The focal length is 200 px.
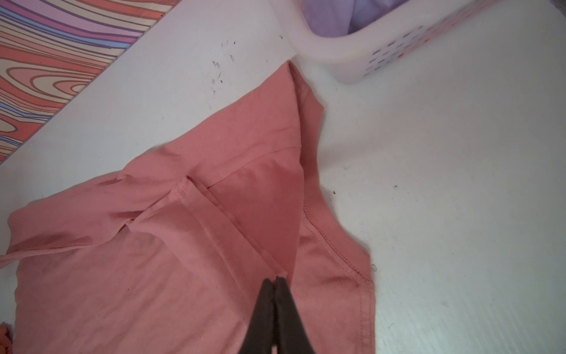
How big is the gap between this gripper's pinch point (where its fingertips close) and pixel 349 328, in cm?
13.6

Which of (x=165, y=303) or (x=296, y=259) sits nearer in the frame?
(x=296, y=259)

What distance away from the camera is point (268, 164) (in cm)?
23.2

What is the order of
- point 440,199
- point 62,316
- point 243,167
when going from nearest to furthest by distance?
point 440,199 < point 243,167 < point 62,316

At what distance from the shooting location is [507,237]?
15.0 cm

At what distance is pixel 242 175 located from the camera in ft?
0.807

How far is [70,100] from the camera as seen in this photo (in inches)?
18.58

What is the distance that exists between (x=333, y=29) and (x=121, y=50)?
455 mm

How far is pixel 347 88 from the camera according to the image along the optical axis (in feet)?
0.695

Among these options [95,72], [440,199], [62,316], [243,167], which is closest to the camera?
[440,199]

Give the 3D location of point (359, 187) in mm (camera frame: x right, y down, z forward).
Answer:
(85, 11, 194)

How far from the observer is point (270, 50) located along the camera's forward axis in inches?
10.09

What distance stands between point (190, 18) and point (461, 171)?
410 mm

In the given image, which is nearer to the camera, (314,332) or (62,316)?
(314,332)

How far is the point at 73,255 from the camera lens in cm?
35.2

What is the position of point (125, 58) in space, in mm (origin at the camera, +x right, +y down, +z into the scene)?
(-281, -210, 379)

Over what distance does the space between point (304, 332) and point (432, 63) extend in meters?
0.235

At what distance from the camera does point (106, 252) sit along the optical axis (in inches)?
12.58

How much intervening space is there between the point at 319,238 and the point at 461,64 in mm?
196

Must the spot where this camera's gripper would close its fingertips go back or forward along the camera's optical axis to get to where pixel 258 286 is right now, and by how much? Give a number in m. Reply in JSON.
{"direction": "forward", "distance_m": 0.107}

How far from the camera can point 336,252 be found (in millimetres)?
193

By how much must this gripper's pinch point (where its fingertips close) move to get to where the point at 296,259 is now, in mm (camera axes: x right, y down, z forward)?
(26, 31, 112)

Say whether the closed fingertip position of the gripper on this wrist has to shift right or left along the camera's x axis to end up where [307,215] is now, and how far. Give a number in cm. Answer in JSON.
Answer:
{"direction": "right", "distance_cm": 3.7}

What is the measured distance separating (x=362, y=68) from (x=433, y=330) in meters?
0.208

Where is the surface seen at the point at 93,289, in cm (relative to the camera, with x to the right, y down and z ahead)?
(-28.9, 17.2, 31.9)

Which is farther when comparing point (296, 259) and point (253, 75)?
point (253, 75)

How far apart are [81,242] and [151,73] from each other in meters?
0.297
